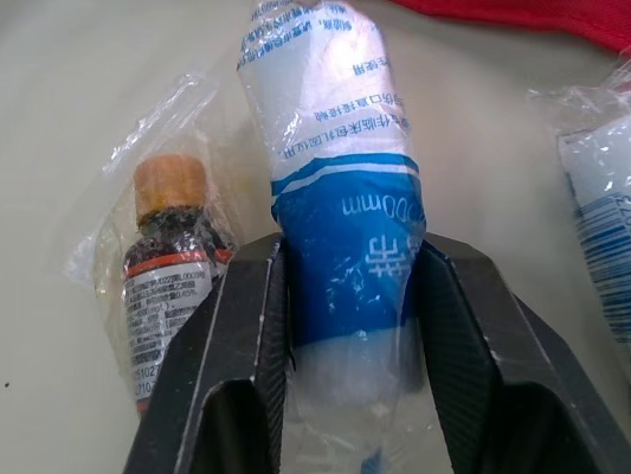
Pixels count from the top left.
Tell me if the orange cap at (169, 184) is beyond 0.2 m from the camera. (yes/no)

No.

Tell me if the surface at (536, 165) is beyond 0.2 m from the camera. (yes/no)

No.

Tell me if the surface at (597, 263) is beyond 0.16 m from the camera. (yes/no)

No.

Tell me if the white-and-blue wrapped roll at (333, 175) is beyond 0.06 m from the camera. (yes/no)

Yes.

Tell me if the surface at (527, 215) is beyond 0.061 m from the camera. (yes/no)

Yes.

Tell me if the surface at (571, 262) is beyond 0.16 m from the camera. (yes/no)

No.

